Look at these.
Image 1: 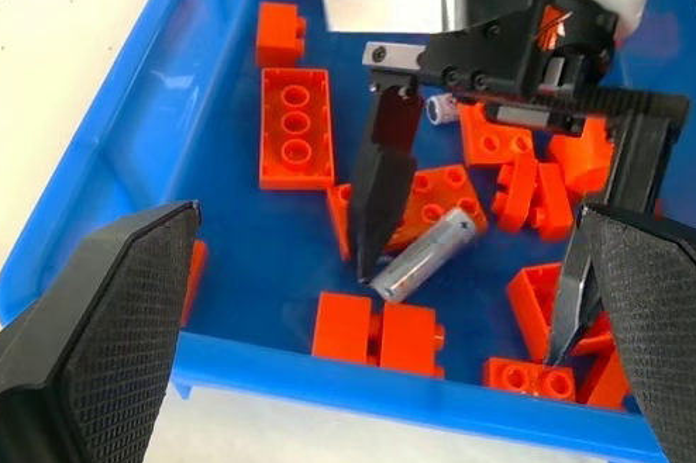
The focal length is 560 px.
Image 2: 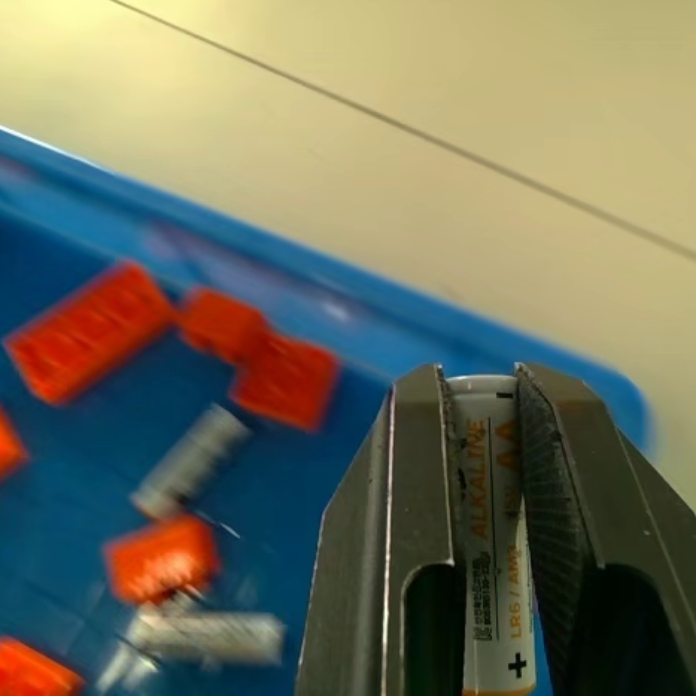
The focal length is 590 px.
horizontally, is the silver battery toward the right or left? Left
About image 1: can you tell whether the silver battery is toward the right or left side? Right
